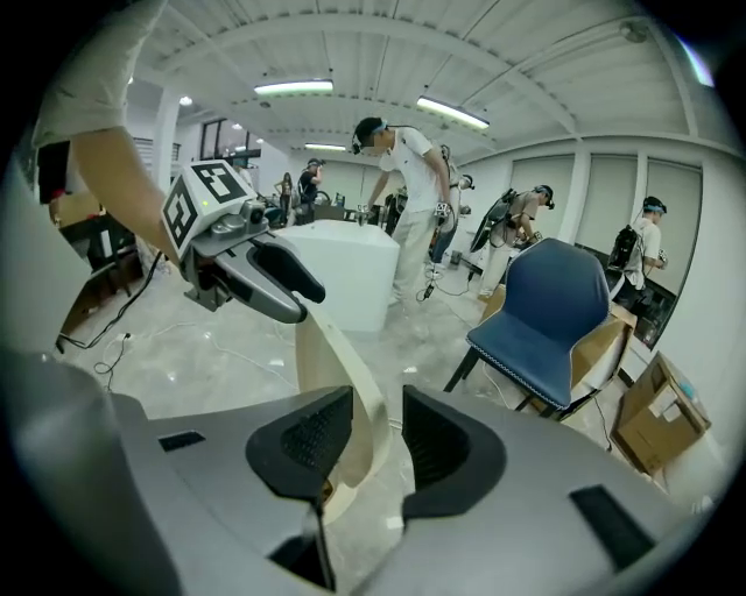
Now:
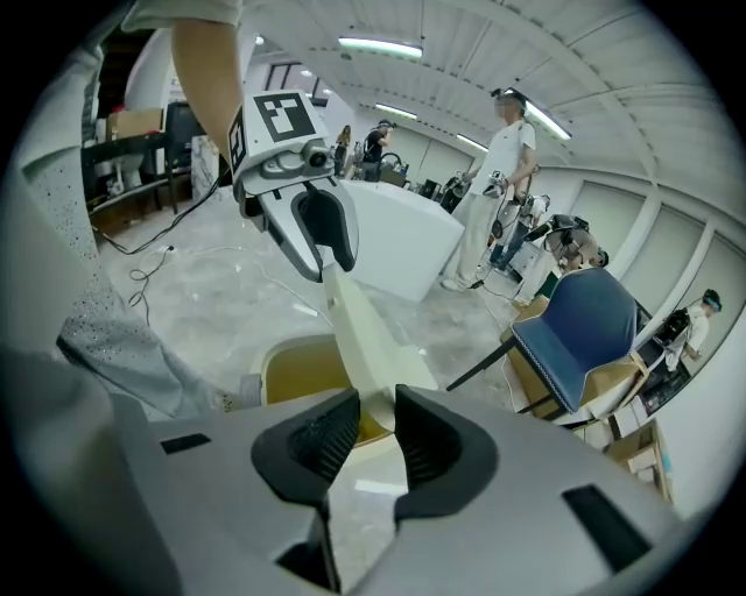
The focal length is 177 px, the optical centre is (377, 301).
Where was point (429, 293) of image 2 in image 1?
[388, 319]
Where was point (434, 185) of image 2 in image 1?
[378, 208]
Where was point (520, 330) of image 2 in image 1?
[477, 337]
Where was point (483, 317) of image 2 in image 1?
[450, 323]
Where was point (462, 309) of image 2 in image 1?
[426, 322]
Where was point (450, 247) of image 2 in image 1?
[391, 269]
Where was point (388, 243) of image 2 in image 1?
[329, 283]
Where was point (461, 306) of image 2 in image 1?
[424, 320]
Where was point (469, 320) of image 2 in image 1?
[436, 332]
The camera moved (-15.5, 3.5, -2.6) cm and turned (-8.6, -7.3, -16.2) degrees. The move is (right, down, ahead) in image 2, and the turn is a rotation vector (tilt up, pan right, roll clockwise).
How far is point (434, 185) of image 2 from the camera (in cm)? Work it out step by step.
Match in image 1: (378, 208)
Lens distortion: too large to triangulate
Depth ≈ 505.9 cm
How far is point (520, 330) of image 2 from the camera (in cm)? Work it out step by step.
Match in image 1: (477, 337)
Lens distortion: too large to triangulate
Depth ≈ 53.6 cm
